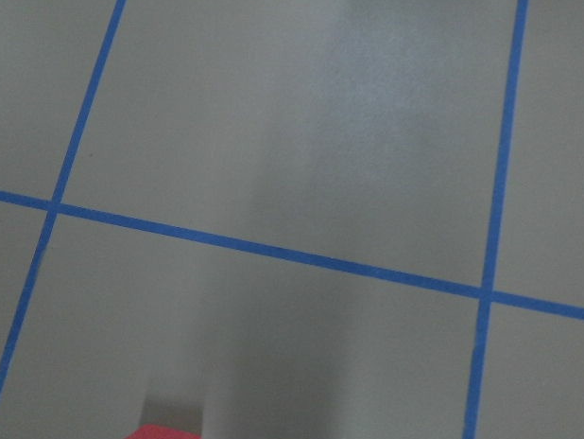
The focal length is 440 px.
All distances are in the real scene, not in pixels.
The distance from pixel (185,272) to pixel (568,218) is 13.6 inches.
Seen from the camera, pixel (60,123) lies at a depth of 17.1 inches.
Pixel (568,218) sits 15.0 inches from the camera.
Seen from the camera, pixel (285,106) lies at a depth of 16.5 inches.
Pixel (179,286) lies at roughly 15.6 inches from the camera.
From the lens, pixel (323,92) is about 16.5 inches away.
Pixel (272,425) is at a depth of 14.5 inches.
